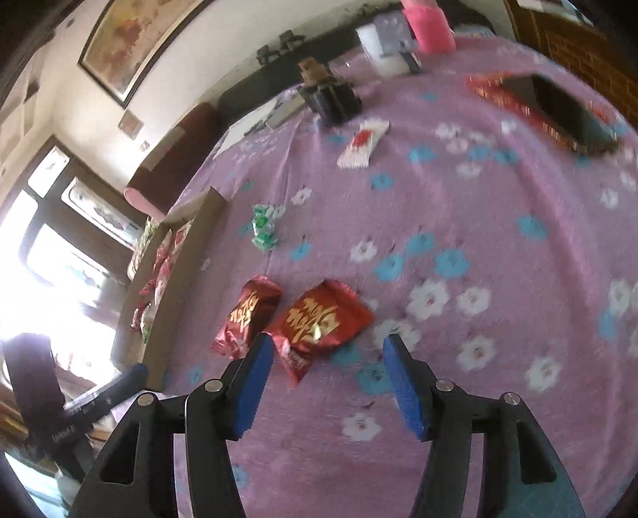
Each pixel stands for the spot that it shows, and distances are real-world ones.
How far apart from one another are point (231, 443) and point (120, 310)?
131.88 inches

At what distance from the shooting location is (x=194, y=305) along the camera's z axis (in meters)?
0.264

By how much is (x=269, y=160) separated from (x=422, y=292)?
1.009 feet

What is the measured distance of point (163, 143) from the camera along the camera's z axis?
3.885 feet

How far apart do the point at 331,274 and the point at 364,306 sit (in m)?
0.041

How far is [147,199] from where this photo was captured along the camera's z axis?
111.7 cm

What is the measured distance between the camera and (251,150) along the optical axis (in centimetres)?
43.2

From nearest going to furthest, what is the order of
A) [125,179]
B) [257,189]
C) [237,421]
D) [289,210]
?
1. [237,421]
2. [289,210]
3. [257,189]
4. [125,179]

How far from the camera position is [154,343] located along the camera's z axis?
22.8cm

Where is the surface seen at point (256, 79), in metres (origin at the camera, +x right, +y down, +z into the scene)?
(-0.442, -1.263, 1.169)

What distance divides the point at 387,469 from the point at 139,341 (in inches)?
16.02

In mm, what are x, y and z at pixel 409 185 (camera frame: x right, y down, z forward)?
(69, -72, 183)

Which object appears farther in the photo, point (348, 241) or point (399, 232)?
point (348, 241)

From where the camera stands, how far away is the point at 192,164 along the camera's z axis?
1.364 meters

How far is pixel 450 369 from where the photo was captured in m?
0.112

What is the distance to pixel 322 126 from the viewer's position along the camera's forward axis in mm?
305

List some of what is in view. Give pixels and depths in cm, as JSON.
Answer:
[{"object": "larger red packet", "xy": [323, 314], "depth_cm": 14.5}]

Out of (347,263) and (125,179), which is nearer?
(347,263)
